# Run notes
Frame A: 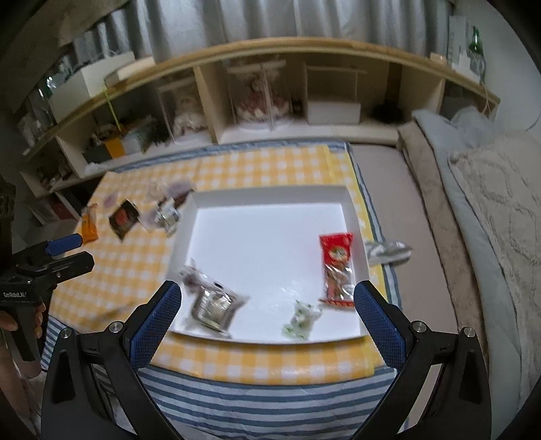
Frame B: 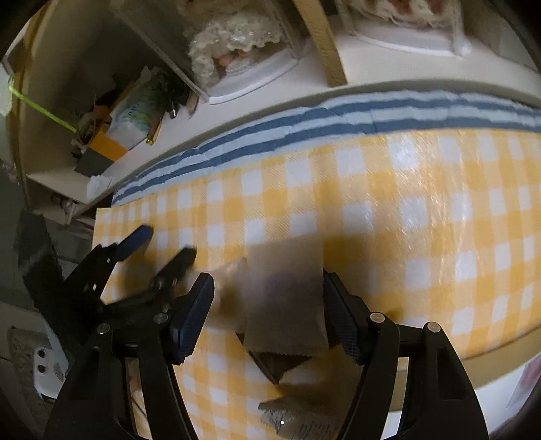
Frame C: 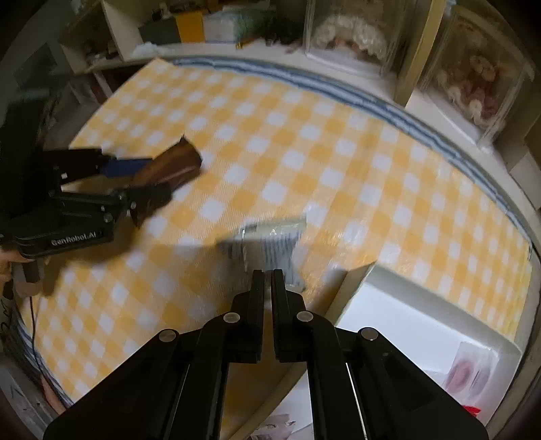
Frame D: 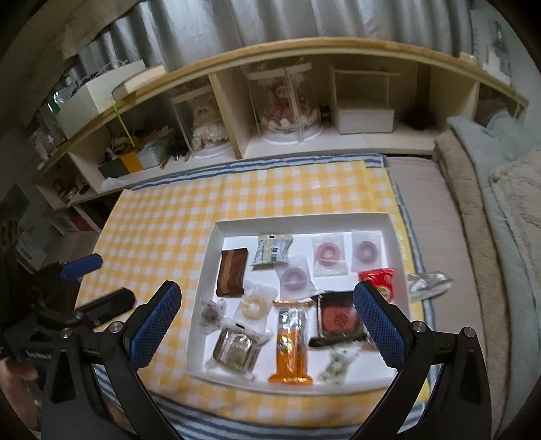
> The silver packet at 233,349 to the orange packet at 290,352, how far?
Best guess: 8.1 cm.
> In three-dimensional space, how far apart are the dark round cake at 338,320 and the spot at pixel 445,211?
I'd say 35.9 cm.
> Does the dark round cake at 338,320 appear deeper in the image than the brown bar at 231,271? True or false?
False
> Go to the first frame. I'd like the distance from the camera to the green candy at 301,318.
I'd say 27.3 cm.
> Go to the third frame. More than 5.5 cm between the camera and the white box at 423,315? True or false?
True
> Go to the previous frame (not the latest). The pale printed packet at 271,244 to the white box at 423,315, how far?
It comes to 15.4 cm.
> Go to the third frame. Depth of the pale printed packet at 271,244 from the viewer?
Around 13.0 cm.
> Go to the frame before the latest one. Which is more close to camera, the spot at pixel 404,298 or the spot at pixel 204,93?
The spot at pixel 404,298 is closest.
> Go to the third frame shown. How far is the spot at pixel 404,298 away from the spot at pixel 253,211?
14.5 cm or so.
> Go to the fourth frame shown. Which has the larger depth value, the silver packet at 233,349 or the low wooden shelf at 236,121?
That's the low wooden shelf.
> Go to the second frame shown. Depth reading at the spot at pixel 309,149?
Around 14.5 cm.
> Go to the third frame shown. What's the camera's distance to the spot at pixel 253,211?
17.2 cm.
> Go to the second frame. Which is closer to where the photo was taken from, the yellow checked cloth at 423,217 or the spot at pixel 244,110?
The yellow checked cloth at 423,217.
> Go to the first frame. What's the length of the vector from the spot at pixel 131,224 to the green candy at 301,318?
Roughly 41.6 cm in a straight line.
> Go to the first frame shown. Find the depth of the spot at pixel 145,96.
64.8 cm, roughly.
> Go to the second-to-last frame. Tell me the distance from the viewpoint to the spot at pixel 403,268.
Around 15.1 cm.
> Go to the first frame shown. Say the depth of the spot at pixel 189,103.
Estimated at 54.2 cm.
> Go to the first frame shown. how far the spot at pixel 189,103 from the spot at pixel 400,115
It comes to 75.8 cm.
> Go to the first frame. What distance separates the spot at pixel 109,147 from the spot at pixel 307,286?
Approximately 85.2 cm.
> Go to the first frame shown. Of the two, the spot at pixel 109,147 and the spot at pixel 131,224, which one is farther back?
Probably the spot at pixel 109,147.
